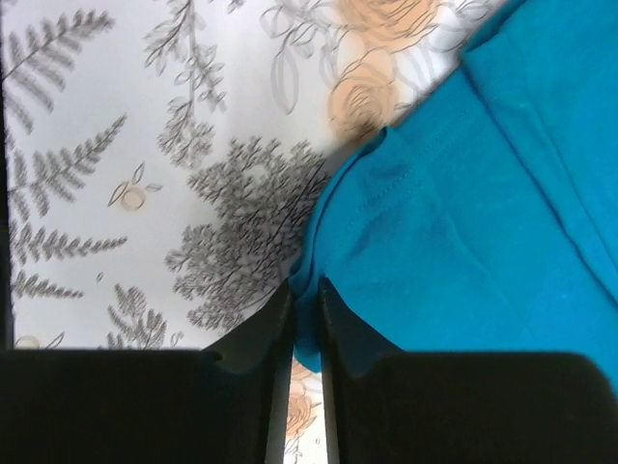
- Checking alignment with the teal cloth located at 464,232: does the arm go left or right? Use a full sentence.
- From the hand's current position, the teal cloth is to the right.
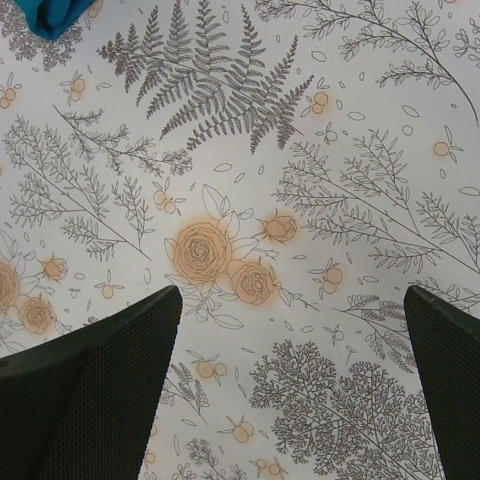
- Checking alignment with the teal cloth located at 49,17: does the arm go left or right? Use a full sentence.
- From the hand's current position, the teal cloth is to the left.
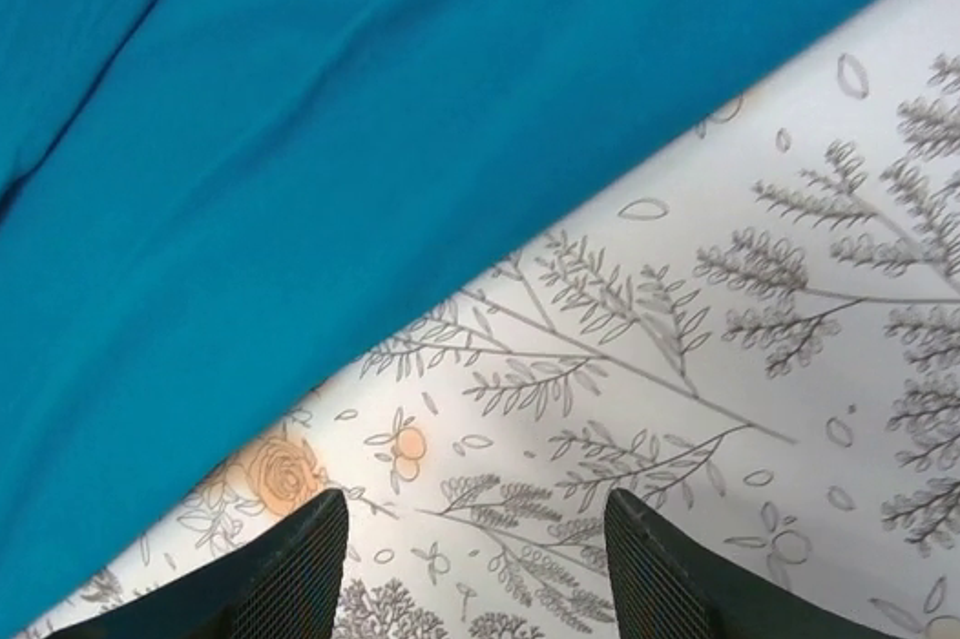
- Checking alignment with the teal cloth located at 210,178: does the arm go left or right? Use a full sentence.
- From the hand's current position, the teal cloth located at 210,178 is to the left.
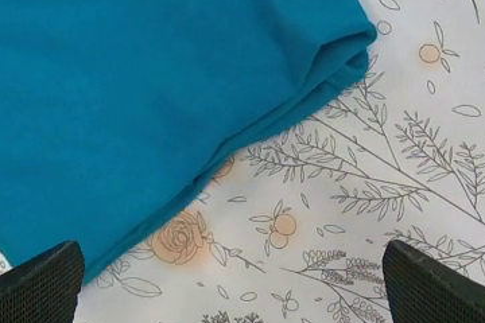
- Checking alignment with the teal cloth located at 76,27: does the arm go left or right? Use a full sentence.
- From the hand's current position, the teal cloth is to the left.
